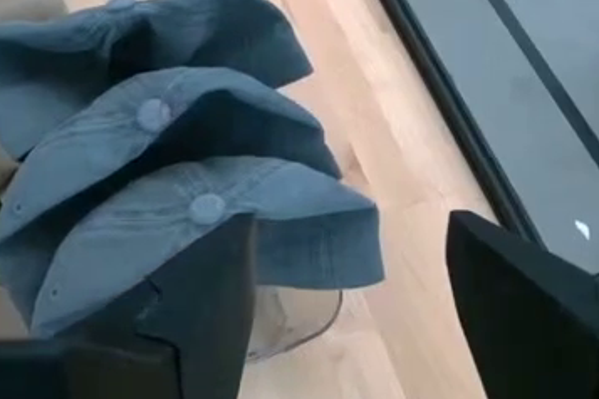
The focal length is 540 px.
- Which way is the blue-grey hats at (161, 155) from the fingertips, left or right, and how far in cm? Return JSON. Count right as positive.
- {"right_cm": -8.2}
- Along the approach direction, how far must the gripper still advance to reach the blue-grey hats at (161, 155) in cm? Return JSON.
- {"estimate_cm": 17.2}
